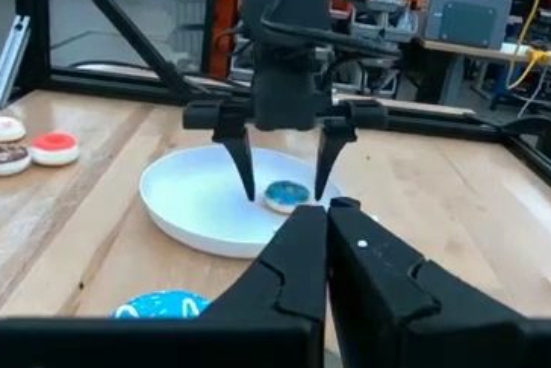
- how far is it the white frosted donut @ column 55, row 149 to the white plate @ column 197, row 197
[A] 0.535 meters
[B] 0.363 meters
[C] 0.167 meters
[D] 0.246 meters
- C
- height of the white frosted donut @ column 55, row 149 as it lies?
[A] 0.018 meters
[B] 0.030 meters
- A
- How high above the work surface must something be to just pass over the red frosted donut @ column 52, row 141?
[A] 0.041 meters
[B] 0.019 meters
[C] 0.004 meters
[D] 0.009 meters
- B
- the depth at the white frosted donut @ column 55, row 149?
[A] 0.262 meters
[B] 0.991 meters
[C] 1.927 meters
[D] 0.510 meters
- D
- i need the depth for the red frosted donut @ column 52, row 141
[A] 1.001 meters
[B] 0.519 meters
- B
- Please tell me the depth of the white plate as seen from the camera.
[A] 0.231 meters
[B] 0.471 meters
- B
